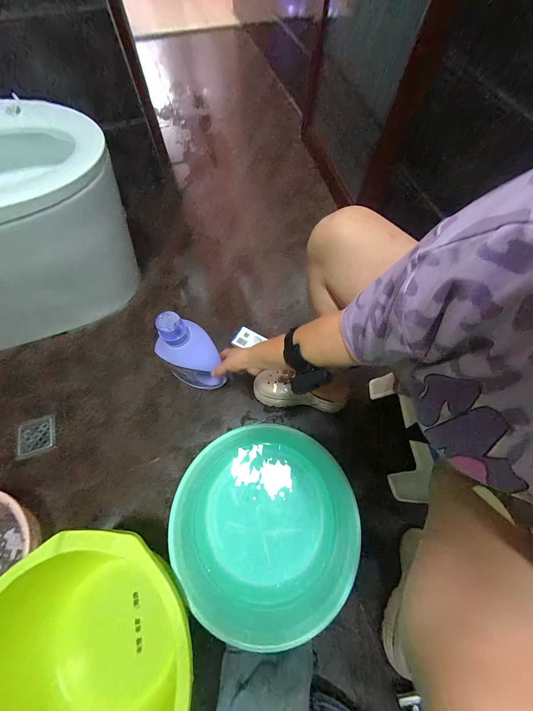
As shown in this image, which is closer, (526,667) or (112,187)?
(526,667)

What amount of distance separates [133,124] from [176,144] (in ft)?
1.070

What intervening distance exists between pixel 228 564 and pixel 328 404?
1.418ft

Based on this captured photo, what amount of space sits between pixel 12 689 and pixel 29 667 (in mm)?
29

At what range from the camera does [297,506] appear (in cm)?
64.3

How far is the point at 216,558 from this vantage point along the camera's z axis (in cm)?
57.0

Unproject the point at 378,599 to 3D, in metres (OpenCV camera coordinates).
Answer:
(0.256, 0.559, 0.594)

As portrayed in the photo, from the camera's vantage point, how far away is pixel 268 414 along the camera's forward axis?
753 mm

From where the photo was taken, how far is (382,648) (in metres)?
0.545

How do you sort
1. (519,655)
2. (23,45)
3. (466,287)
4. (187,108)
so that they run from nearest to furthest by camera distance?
(466,287)
(519,655)
(23,45)
(187,108)

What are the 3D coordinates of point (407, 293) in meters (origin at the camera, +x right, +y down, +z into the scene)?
(0.138, -0.060, 0.254)

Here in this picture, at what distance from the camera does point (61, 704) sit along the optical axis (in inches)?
18.98

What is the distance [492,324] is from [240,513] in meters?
0.645

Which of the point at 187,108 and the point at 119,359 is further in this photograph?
the point at 187,108

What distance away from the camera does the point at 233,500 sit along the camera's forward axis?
651 millimetres

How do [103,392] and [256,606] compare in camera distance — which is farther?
[103,392]

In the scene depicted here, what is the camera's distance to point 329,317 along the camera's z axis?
434mm

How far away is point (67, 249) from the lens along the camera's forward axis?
630 millimetres

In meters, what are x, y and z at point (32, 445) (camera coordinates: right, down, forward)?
(-0.647, 0.249, 0.717)

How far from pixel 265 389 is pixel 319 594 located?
0.439 meters

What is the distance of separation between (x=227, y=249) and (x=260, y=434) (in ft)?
2.573

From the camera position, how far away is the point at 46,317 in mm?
761

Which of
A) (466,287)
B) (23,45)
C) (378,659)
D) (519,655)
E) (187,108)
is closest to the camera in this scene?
(466,287)
